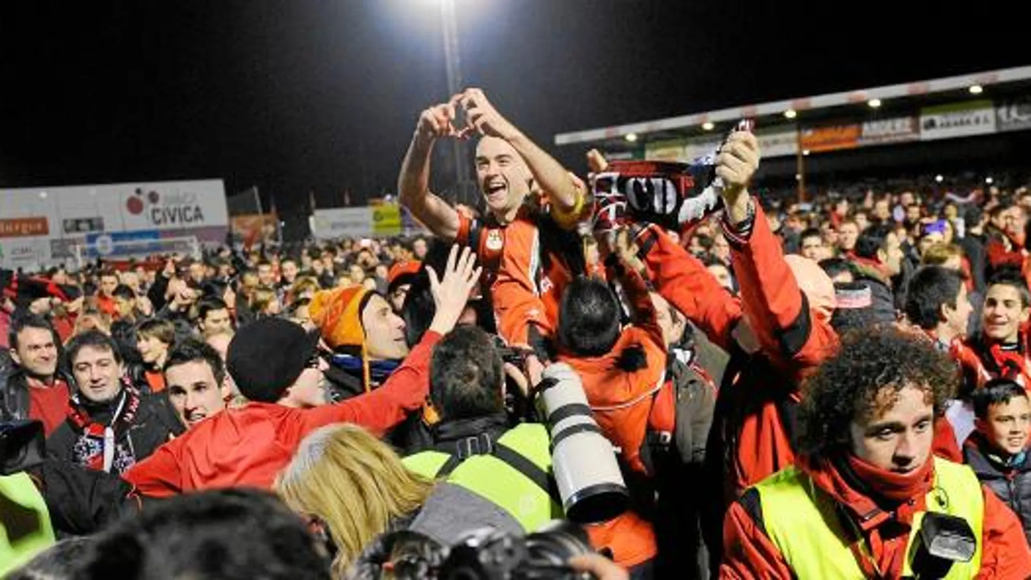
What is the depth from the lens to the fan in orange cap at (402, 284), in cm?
531.6
